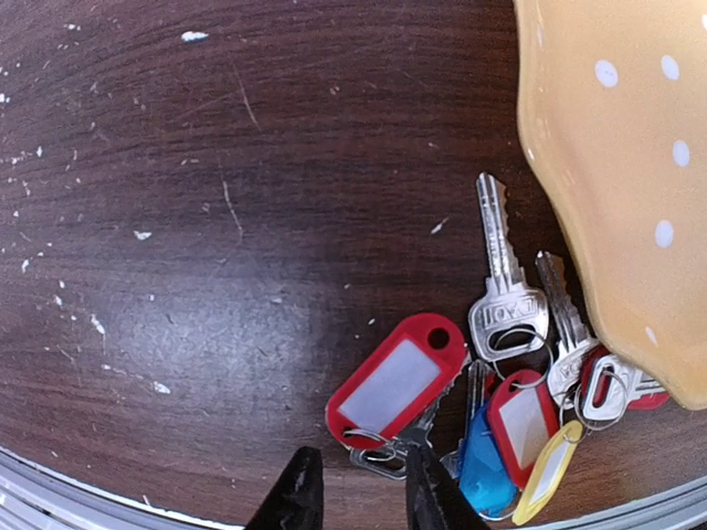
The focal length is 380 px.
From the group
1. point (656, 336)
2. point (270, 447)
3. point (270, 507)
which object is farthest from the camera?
point (270, 447)

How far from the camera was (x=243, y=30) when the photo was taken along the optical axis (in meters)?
0.093

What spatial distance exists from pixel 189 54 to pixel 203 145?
0.031 metres

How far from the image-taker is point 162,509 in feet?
0.413

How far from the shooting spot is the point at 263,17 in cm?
9.2

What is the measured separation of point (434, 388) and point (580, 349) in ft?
0.156

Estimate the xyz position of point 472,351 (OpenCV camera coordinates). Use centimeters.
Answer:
(3.3, 2.6, 10.4)

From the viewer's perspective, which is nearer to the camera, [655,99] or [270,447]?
[655,99]

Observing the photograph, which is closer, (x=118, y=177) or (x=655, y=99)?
(x=655, y=99)

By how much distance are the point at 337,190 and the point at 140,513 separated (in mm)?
173

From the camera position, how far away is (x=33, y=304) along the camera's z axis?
113mm

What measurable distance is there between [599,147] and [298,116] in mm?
81

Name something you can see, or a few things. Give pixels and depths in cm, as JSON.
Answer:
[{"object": "red-tagged key", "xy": [398, 381], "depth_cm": 10.4}]

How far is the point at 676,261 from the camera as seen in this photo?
8.5cm

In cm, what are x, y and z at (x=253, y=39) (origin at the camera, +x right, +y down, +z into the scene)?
(-3.1, -6.5, 9.3)

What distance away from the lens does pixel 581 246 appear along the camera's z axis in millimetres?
75

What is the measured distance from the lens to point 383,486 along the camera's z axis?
4.52 inches

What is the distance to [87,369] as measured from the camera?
11.5cm
